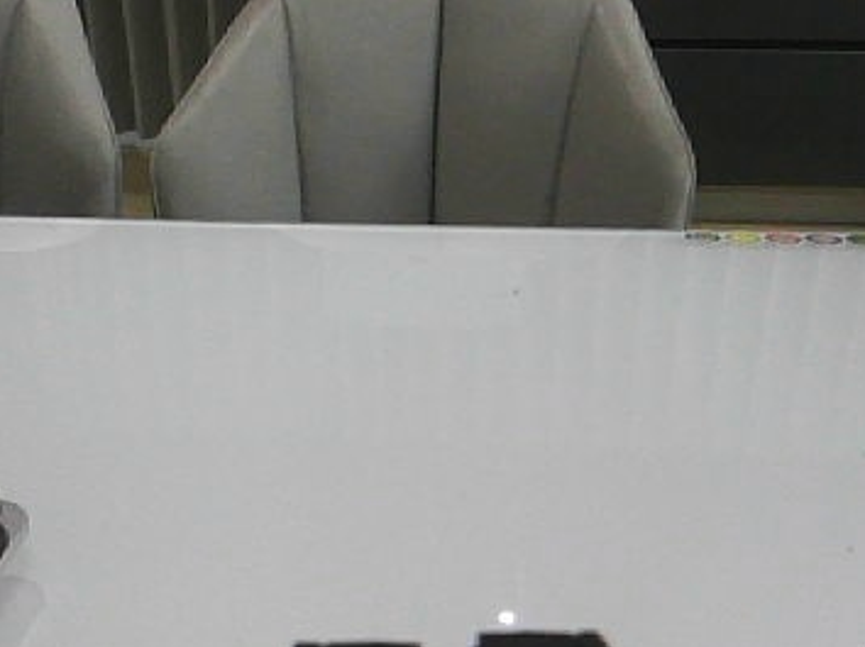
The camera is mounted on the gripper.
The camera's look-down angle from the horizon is 22 deg.
